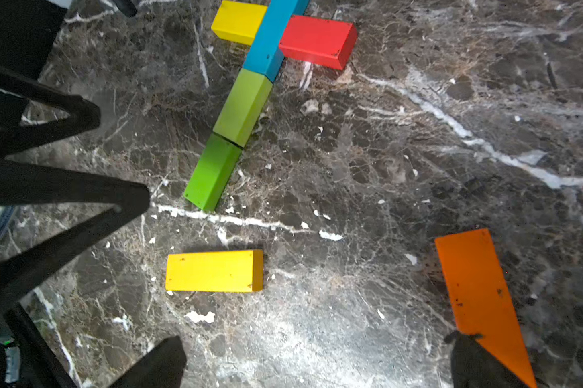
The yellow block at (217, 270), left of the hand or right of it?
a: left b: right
a
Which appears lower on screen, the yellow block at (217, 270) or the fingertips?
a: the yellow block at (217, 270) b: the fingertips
b
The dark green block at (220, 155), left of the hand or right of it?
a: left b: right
a
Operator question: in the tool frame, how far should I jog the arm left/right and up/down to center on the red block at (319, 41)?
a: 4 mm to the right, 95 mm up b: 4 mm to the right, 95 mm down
a
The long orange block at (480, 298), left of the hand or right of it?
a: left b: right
b
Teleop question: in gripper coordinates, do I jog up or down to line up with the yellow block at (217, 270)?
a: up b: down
b
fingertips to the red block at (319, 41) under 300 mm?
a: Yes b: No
a
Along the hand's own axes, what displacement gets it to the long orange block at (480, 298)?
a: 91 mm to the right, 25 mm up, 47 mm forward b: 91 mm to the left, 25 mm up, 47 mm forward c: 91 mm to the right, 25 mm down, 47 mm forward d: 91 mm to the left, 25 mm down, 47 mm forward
c
